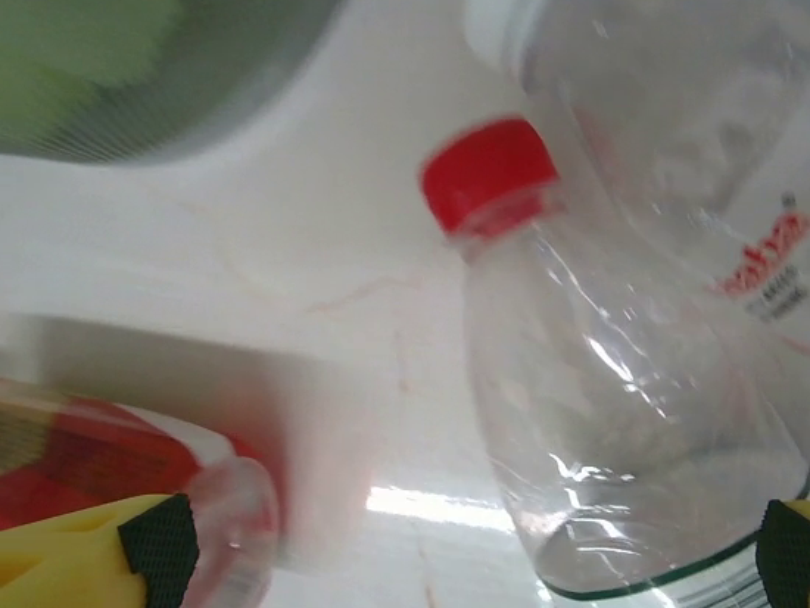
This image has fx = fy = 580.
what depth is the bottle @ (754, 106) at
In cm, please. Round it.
Maybe 10 cm.
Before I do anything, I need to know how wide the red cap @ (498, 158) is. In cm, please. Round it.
2 cm
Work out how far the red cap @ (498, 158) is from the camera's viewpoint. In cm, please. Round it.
The depth is 14 cm.
